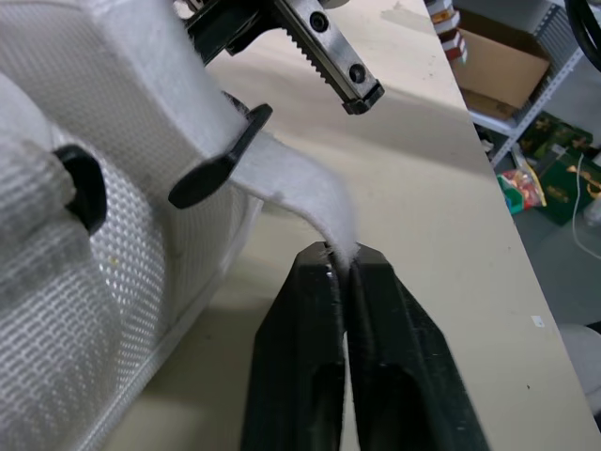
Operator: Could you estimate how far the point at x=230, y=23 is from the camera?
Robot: 11.4 centimetres
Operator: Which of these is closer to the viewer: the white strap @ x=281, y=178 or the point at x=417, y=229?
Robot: the white strap @ x=281, y=178
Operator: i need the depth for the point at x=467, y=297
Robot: 13.4 centimetres
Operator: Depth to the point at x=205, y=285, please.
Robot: 10.0 centimetres
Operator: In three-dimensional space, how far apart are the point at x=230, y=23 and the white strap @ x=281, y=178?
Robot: 7.1 centimetres
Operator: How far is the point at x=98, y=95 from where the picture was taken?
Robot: 6.6 centimetres
